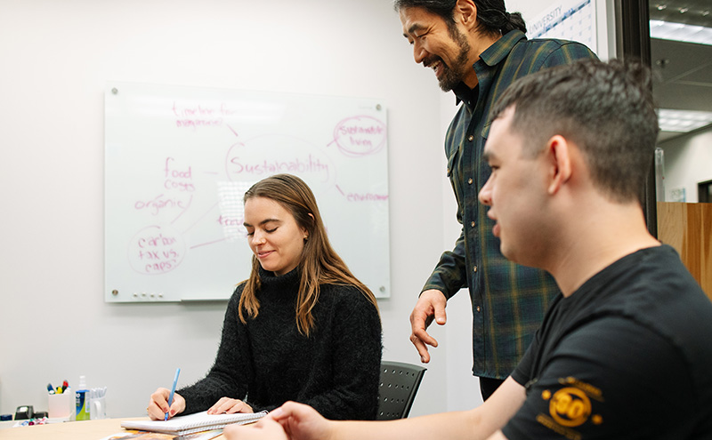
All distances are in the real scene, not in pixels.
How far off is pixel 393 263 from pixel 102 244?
60.0 inches

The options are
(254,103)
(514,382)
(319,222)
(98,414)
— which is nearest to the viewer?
(514,382)

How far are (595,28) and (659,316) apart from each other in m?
1.97

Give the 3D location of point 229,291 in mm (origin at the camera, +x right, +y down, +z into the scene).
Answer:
(-646, 363, 2965)

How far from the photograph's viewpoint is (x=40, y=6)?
2854mm

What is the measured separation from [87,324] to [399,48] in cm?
225

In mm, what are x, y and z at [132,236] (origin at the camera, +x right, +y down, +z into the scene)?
(-1095, 83, 2848)

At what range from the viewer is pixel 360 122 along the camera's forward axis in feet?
10.7

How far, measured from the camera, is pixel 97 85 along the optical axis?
2904mm

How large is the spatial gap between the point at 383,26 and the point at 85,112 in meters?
1.70

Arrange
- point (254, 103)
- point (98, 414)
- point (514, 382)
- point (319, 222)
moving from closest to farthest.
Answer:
point (514, 382) → point (319, 222) → point (98, 414) → point (254, 103)

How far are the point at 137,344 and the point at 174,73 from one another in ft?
4.54

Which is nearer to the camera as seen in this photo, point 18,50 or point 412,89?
point 18,50

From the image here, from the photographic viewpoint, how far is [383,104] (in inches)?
131

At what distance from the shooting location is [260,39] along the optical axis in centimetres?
317

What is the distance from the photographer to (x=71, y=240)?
281cm

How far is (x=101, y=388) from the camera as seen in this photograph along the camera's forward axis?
8.75 ft

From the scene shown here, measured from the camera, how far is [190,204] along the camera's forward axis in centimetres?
295

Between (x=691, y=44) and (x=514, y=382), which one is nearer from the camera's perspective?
(x=514, y=382)

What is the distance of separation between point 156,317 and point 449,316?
1604 millimetres

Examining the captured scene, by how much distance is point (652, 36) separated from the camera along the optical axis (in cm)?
230

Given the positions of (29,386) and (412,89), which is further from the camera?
(412,89)

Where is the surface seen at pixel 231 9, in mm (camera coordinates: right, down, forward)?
(-669, -1137, 3139)
